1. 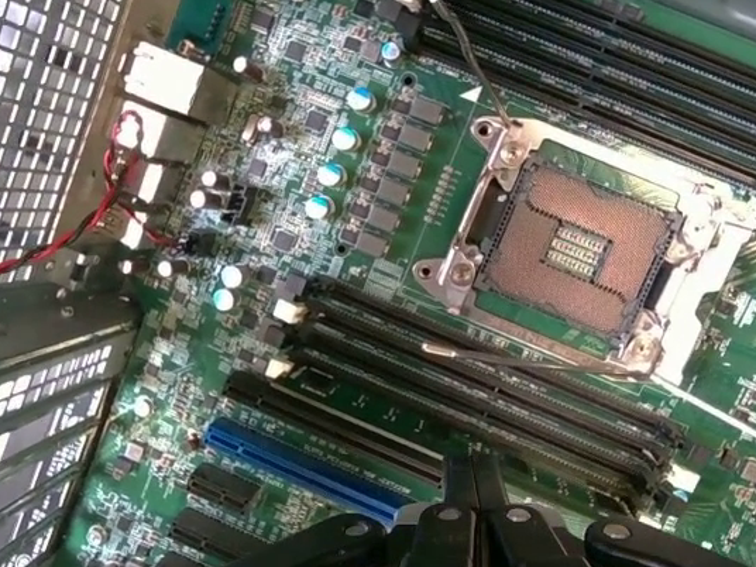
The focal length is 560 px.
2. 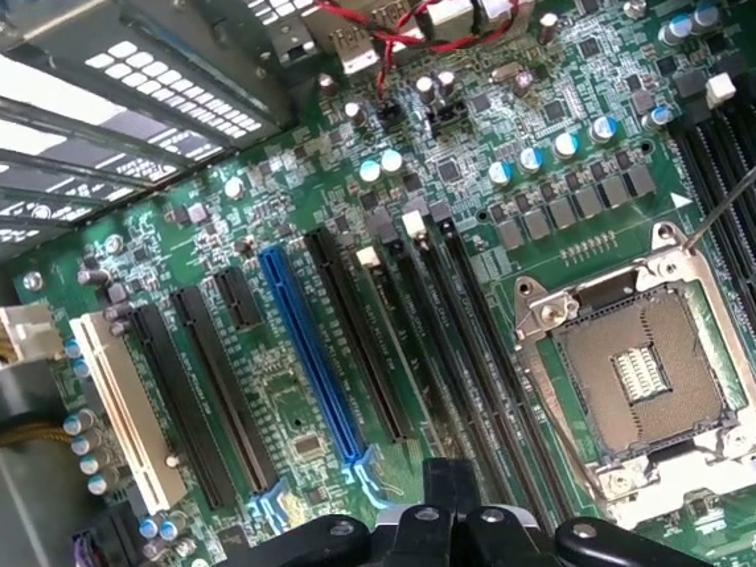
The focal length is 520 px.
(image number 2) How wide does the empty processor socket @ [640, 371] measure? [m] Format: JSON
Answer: {"result_m": 0.050}
